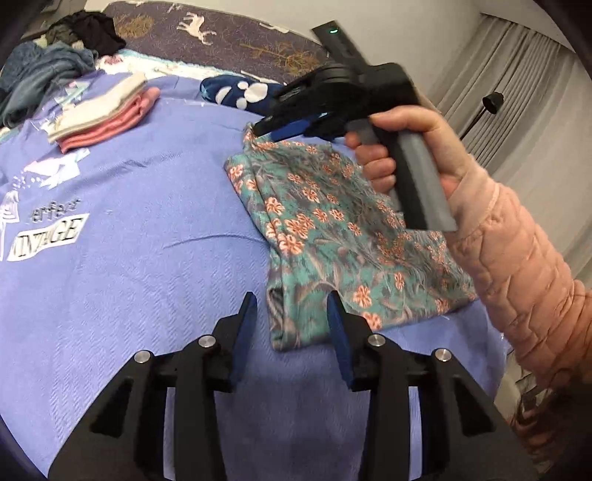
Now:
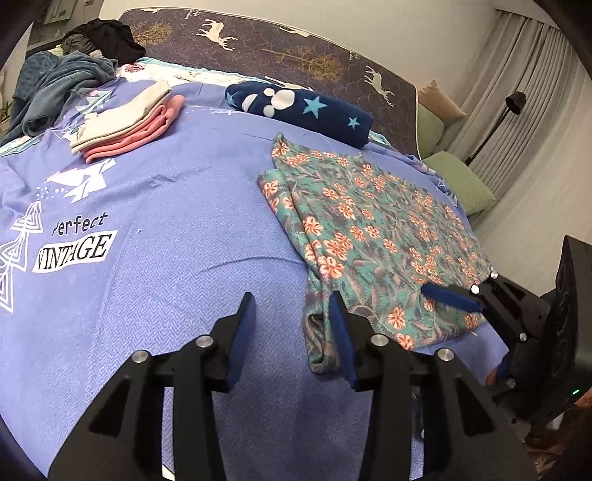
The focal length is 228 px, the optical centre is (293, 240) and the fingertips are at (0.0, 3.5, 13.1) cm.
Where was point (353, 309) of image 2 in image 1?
[314, 284]
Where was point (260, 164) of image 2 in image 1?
[228, 150]
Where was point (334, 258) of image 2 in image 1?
[294, 236]
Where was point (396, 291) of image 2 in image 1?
[360, 269]
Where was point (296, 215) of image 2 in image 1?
[259, 196]
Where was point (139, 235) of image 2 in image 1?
[109, 216]
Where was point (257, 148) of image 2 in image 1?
[227, 136]
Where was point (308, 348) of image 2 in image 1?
[270, 325]
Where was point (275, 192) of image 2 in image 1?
[240, 175]
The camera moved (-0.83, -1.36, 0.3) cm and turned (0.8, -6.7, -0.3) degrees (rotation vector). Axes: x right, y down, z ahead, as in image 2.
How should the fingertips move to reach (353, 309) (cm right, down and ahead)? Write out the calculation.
Same point in image 1: (314, 284)
Lens distortion: too large to triangulate
Estimated depth ~ 13.3 cm
Right of the camera ~ 3.7 cm
Down from the camera ~ 4.3 cm
Offset = (right, down, depth) - fingertips = (3.7, 4.3, 13.3) - (0.0, 3.5, 13.1) = (3.7, 0.8, 0.2) cm
Would closing now pinch that exact spot? maybe
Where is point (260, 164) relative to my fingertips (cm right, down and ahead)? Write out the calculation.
Same point in image 1: (228, 150)
Lens distortion: small
With the camera's turn undone = (228, 150) rotated by (-0.8, 6.7, 0.3) degrees = (257, 156)
Parallax in y = 156 - 164 = -8 px, too small to triangulate
Estimated depth ~ 24.2 cm
Right of the camera ~ -3.6 cm
Down from the camera ~ -8.5 cm
Offset = (right, down, depth) - fingertips = (-3.6, -8.5, 24.2) - (0.0, 3.5, 13.1) = (-3.6, -12.0, 11.1) cm
Would closing now pinch that exact spot? no
